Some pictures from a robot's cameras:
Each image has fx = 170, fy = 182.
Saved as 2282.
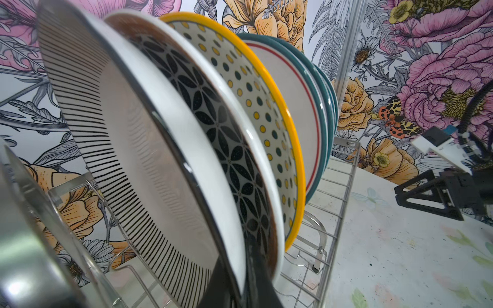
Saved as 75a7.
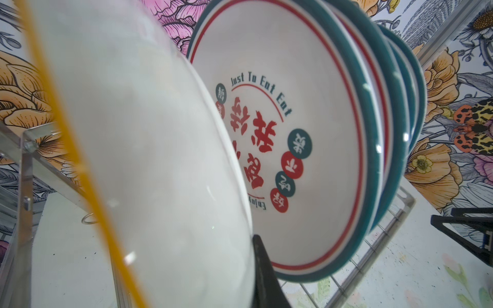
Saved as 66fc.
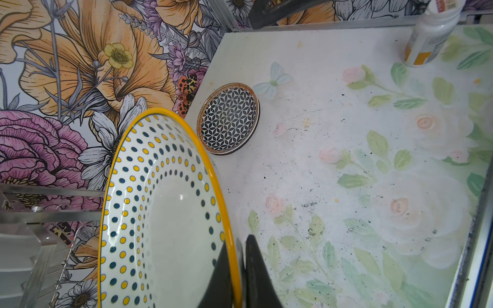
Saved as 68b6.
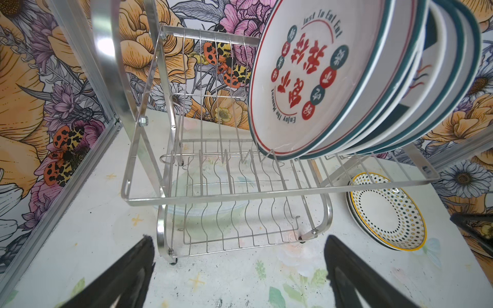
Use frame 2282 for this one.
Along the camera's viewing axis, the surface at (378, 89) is 70.7 cm out.
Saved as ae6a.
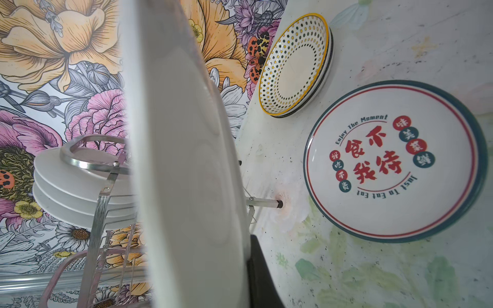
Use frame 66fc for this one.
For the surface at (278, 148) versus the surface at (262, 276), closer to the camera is the surface at (262, 276).
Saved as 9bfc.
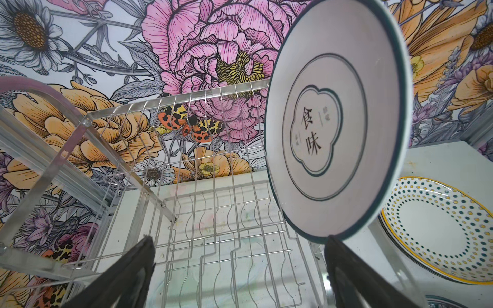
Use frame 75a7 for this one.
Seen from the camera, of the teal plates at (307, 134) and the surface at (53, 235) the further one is the surface at (53, 235).
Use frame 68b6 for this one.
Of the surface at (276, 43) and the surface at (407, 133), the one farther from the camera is the surface at (276, 43).
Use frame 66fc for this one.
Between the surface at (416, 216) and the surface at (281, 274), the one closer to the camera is the surface at (416, 216).
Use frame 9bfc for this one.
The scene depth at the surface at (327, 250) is 9.6 cm.
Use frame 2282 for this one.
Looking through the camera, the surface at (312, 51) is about 62.4 cm away.
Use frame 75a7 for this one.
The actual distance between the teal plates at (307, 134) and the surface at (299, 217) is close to 5.5 cm.
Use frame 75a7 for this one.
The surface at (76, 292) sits 34.0 cm from the camera.
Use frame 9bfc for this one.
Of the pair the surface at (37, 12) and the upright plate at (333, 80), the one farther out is the surface at (37, 12).
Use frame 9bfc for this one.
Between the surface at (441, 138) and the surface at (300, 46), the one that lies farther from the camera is the surface at (441, 138).
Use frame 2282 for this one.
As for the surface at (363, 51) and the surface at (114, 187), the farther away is the surface at (363, 51).
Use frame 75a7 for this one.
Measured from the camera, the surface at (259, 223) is 15.9 cm away.
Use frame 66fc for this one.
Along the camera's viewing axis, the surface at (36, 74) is 35.2 cm out.
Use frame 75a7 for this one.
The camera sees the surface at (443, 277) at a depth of 45.5 cm.
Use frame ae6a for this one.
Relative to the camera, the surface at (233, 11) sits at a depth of 52.0 cm.
